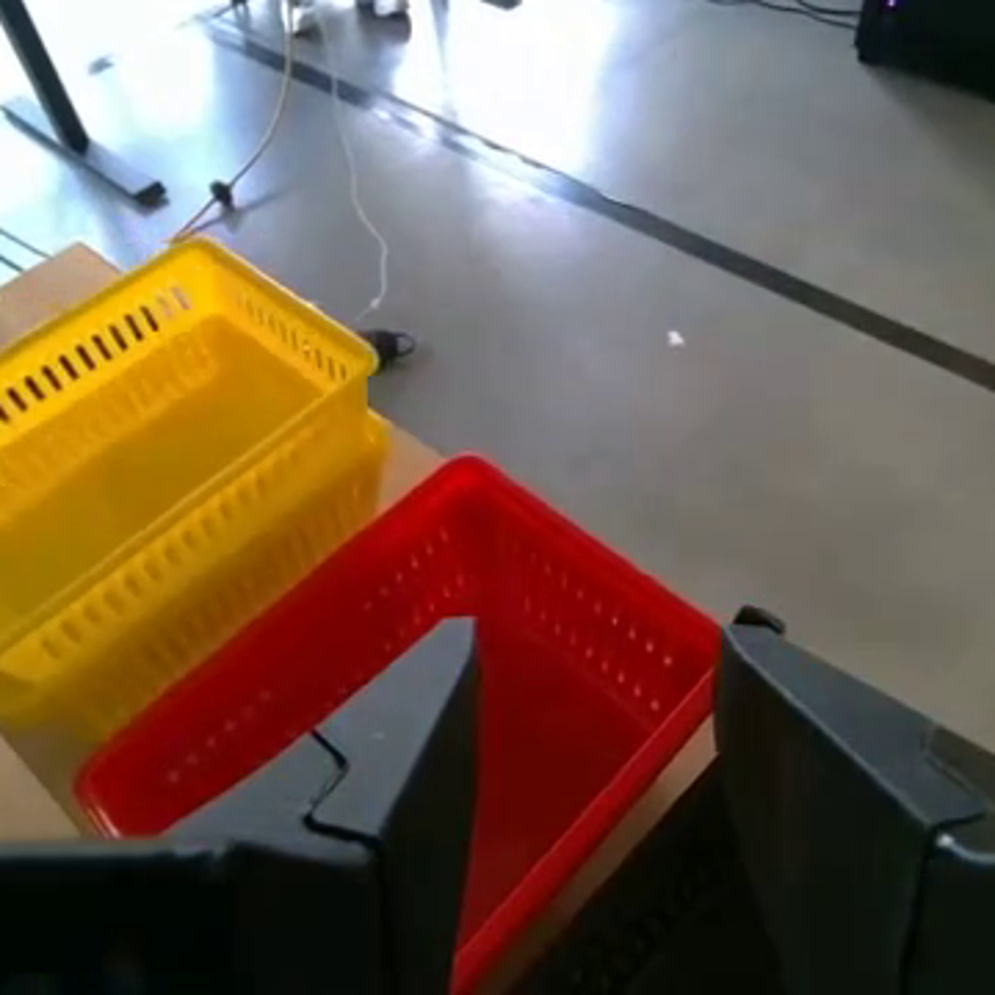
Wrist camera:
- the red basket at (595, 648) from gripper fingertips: 19.4 cm
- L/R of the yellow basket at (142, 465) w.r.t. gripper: left
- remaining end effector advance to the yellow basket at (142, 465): 28.4 cm
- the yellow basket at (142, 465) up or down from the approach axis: down
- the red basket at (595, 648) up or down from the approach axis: down
